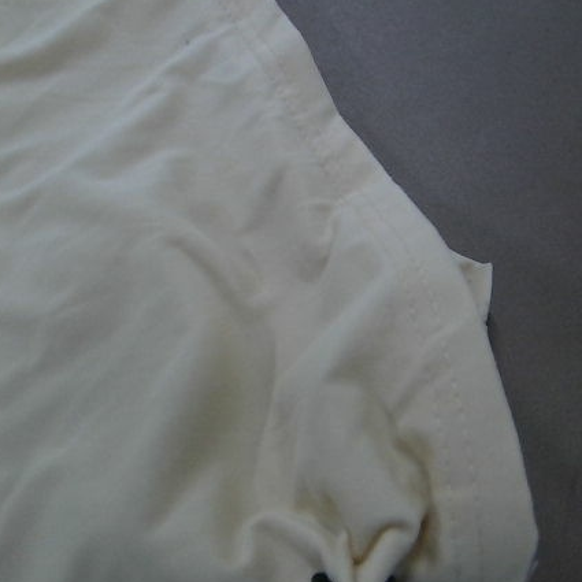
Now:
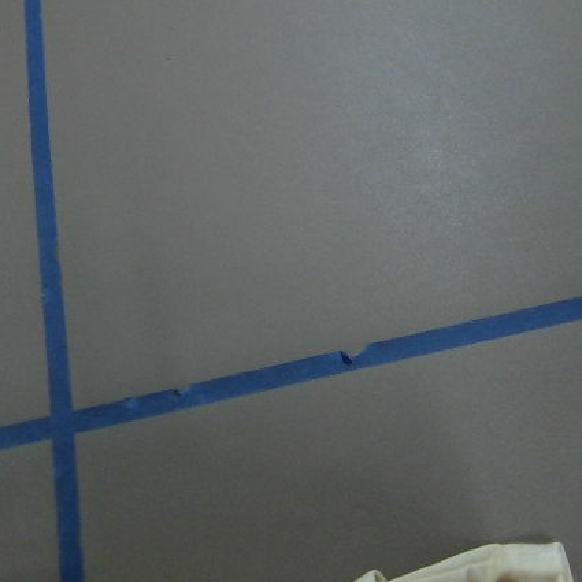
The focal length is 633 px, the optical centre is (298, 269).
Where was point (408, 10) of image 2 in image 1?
out of view
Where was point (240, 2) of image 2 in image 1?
out of view
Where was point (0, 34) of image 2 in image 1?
out of view
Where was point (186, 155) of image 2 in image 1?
out of view
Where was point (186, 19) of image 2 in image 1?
out of view
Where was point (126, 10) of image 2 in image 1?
out of view
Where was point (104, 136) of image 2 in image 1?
out of view
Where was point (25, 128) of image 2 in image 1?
out of view
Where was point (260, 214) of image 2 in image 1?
out of view
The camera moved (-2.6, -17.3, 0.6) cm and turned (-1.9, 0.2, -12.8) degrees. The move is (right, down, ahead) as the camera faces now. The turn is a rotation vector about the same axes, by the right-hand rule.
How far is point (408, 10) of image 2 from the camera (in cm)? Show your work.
Same point in image 1: out of view, so can't triangulate
Estimated depth ≈ 34.6 cm
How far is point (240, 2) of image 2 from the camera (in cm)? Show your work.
Same point in image 1: out of view, so can't triangulate
Estimated depth ≈ 35.9 cm
